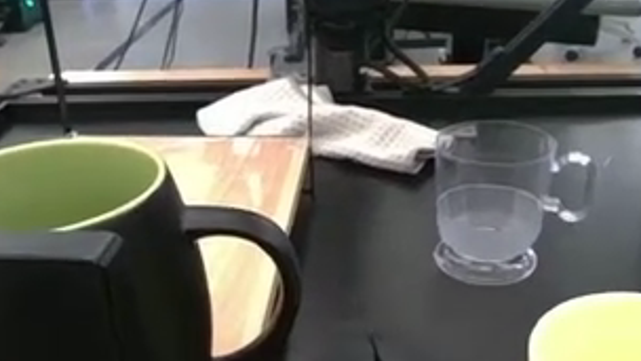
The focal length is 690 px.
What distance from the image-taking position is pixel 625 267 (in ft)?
1.514

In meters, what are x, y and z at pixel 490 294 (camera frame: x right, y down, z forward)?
(0.109, 0.074, 0.437)

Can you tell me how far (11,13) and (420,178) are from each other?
4998mm

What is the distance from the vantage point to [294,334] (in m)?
0.404

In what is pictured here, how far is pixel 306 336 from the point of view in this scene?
40.2cm

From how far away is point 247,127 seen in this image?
646mm

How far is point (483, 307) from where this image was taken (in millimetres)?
425

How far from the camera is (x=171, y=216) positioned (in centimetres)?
24.0

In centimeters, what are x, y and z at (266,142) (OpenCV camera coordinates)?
(-4.4, -3.0, 56.2)

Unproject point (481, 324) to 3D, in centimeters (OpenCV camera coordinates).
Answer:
(9.7, 8.7, 40.9)

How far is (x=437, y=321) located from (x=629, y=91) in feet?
1.553

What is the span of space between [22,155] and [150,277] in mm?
84

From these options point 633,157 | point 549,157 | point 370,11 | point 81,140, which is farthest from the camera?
point 370,11

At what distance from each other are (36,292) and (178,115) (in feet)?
1.859

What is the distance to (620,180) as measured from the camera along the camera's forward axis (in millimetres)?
585

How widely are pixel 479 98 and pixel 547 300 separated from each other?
371mm

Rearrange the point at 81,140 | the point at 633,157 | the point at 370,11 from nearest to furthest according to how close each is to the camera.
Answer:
the point at 81,140
the point at 633,157
the point at 370,11

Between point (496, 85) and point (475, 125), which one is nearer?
point (475, 125)

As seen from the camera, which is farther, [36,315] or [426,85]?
[426,85]

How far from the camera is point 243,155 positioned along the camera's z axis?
1.775 feet

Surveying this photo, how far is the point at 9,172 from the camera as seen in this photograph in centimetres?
26.2

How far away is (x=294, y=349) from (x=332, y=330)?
0.029 metres

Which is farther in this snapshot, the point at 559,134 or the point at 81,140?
the point at 559,134
